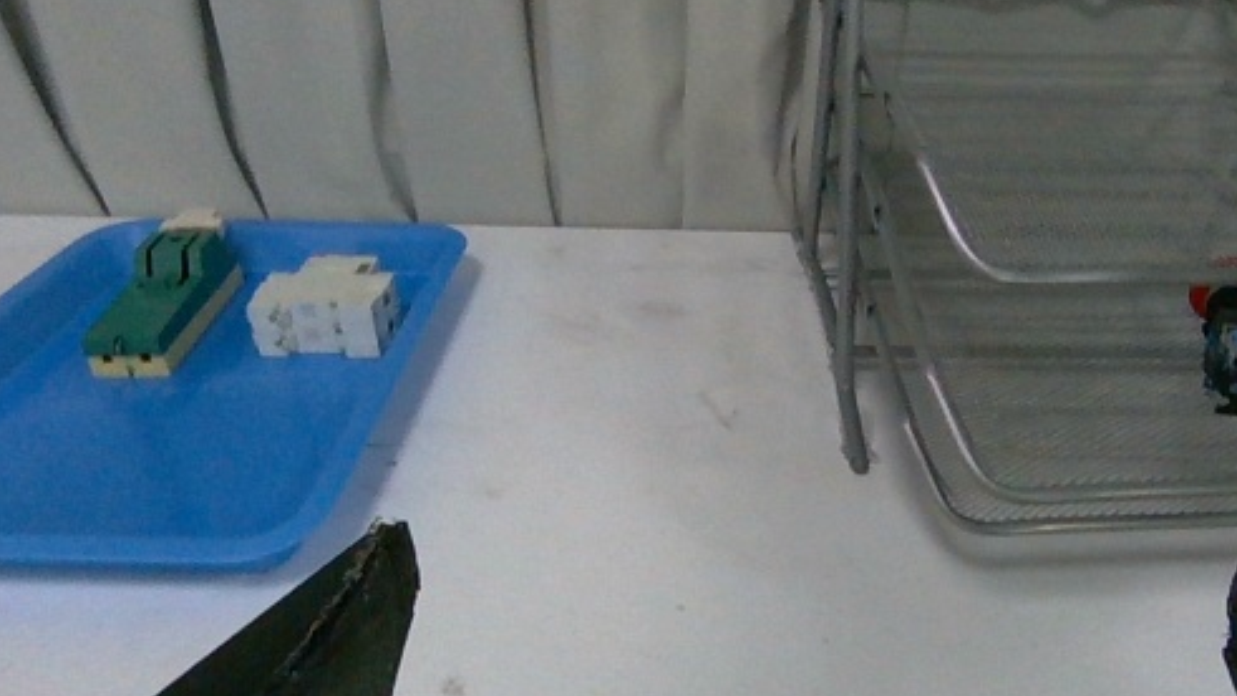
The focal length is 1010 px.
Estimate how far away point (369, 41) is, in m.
0.649
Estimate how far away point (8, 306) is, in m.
0.581
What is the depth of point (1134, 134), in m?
0.685
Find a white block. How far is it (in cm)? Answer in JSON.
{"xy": [323, 306], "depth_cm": 56.5}
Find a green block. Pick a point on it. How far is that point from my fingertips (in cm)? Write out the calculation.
Where the fingertips would meet: at (802, 539), depth ≈ 10.2 cm
Green block: at (159, 296), depth ≈ 58.2 cm
Forward = object depth - fingertip depth = 58.2 - 10.2 = 48.0 cm
Right of the fingertips ≈ -33.2 cm
Down from the fingertips ≈ -4.0 cm
Straight-line distance = sqrt(forward^2 + right^2 + down^2) = sqrt(48.0^2 + (-33.2)^2 + (-4.0)^2) = 58.5 cm
